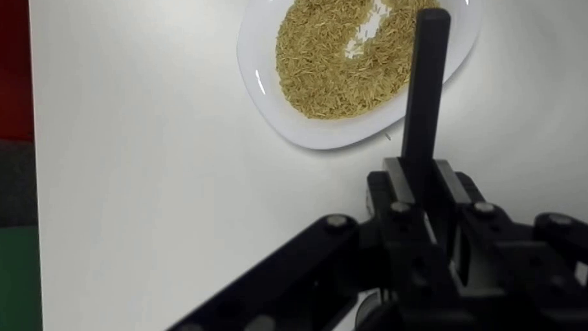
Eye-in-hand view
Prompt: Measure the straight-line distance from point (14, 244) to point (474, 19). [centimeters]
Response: roughly 96.5 cm

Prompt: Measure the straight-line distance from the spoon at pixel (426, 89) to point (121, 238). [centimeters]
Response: roughly 43.5 cm

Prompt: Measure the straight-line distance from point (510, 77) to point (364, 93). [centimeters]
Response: roughly 11.4 cm

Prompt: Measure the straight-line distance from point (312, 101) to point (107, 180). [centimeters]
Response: roughly 27.5 cm

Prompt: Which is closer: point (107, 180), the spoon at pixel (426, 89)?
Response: The spoon at pixel (426, 89) is nearer the lens.

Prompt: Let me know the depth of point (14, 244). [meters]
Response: Roughly 0.983 m from the viewpoint.

